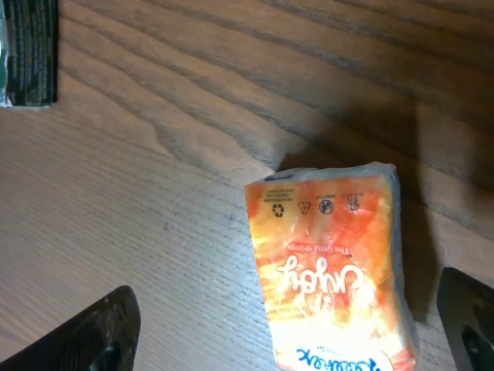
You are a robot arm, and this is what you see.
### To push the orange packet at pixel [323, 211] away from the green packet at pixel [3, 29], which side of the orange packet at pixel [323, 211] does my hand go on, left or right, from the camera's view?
Left

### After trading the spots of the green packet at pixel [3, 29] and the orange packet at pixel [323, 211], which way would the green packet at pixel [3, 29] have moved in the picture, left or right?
Right

